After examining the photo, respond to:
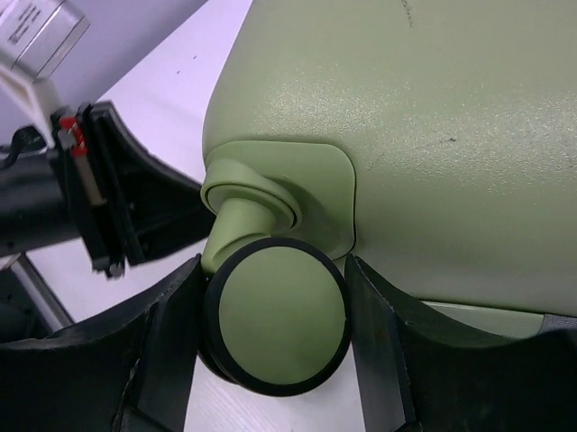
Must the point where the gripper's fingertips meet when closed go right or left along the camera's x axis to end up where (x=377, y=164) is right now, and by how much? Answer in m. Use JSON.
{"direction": "right", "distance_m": 0.036}

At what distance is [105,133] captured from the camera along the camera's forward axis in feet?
0.629

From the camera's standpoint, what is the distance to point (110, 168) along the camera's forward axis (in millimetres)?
199

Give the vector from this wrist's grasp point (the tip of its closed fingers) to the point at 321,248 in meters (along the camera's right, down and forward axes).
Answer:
(0.019, -0.006, 0.012)

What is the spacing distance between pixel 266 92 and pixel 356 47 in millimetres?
38

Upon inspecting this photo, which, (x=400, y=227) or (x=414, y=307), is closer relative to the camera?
(x=414, y=307)

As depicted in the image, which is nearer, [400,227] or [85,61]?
[400,227]

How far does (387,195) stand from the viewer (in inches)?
5.11

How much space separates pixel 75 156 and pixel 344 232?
14.5cm

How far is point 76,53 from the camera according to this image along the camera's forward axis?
578 millimetres

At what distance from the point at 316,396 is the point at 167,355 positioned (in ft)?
0.812

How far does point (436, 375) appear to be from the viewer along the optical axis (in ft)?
0.180

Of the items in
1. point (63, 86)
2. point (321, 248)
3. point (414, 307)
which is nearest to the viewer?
point (414, 307)

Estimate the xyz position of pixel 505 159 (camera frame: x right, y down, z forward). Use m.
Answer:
(0.070, -0.019, 0.115)

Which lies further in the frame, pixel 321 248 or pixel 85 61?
pixel 85 61

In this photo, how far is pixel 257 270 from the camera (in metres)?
0.121

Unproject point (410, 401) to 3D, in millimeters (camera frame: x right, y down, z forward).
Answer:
(23, 35, 67)

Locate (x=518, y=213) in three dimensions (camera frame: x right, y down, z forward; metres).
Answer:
(0.076, -0.002, 0.118)

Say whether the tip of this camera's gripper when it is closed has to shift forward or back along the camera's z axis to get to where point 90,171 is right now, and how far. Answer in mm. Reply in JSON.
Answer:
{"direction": "forward", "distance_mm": 43}

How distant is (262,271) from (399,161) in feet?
0.198

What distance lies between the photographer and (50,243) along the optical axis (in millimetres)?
210

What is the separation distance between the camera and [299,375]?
116 millimetres

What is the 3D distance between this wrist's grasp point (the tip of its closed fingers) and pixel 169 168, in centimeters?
11.6

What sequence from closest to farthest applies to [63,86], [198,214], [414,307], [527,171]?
[414,307] → [527,171] → [198,214] → [63,86]

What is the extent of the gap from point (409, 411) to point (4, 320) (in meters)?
0.458

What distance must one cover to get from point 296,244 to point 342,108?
0.052m

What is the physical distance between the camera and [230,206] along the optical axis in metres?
0.145
